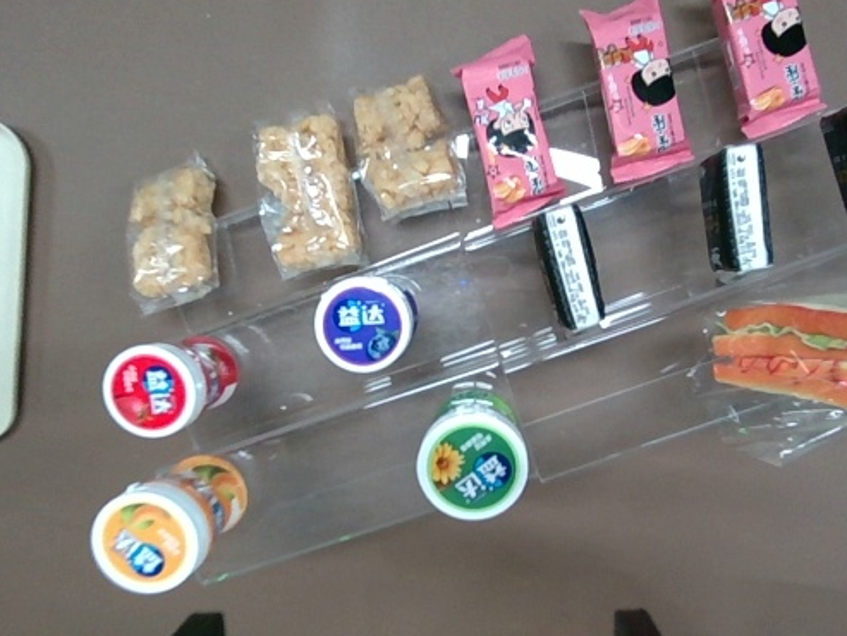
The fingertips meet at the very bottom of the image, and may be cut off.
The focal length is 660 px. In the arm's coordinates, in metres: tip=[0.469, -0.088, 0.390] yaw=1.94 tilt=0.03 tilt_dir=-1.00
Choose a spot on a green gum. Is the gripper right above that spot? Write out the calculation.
Green gum: pixel (473, 459)
Going straight down, the gripper lands at: (461, 450)
Error right in the picture ~ 0.005 m
Error up in the picture ~ -0.005 m
Picture right, in the arm's axes = (cos(yaw), sin(yaw)) = (cos(1.94), sin(1.94)) = (-0.361, 0.933)
Picture up, in the arm's axes = (-sin(yaw), cos(yaw)) = (-0.933, -0.361)
Move = error right * picture right + error up * picture up = 0.005 * (-0.361, 0.933) + (-0.005) * (-0.933, -0.361) = (0.003, 0.006) m
New position = tip + move = (0.469, -0.088) + (0.003, 0.006) = (0.472, -0.082) m
Distance to move = sqrt(0.003**2 + 0.006**2) = 0.007 m
Lined up (within 0.02 m)? 0.007 < 0.02, so yes
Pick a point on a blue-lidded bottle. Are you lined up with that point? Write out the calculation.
Blue-lidded bottle: pixel (366, 324)
Going straight down, the gripper lands at: (461, 450)
Error right in the picture ~ -0.057 m
Error up in the picture ~ 0.061 m
Picture right, in the arm's axes = (cos(yaw), sin(yaw)) = (cos(1.94), sin(1.94)) = (-0.361, 0.933)
Picture up, in the arm's axes = (-sin(yaw), cos(yaw)) = (-0.933, -0.361)
Move = error right * picture right + error up * picture up = -0.057 * (-0.361, 0.933) + 0.061 * (-0.933, -0.361) = (-0.036, -0.075) m
New position = tip + move = (0.469, -0.088) + (-0.036, -0.075) = (0.433, -0.163) m
Distance to move = sqrt((-0.036)**2 + (-0.075)**2) = 0.083 m
Lined up (within 0.02 m)? 0.083 >= 0.02, so no
